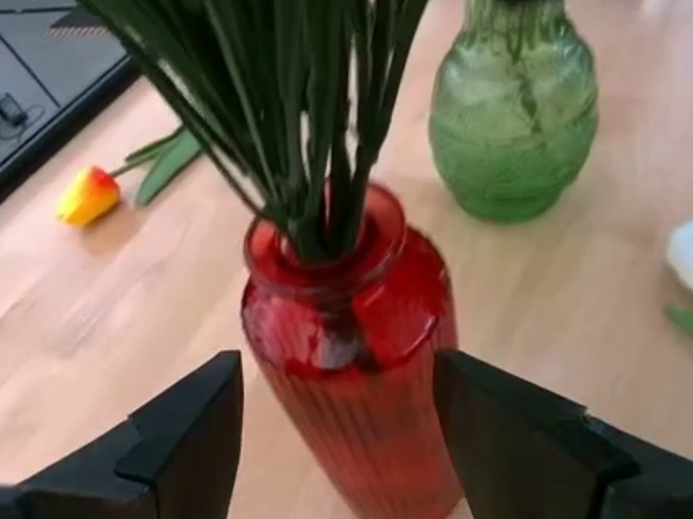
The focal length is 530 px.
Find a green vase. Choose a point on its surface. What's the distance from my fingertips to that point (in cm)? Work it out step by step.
Where the fingertips would meet: at (336, 380), depth ≈ 11.0 cm
Green vase: at (516, 85), depth ≈ 22.0 cm
Ahead = object depth − fingertip depth = 22.0 − 11.0 = 11.0 cm
Right of the fingertips ≈ 8.6 cm
Down from the fingertips ≈ -10.4 cm
Total distance = √(ahead² + right² + down²) = √(11.0² + 8.6² + (-10.4)²) = 17.4 cm
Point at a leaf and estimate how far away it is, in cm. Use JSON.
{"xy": [183, 150], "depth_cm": 39.7}
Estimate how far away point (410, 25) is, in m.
0.07
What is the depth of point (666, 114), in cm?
28.7
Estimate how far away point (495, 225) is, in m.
0.27
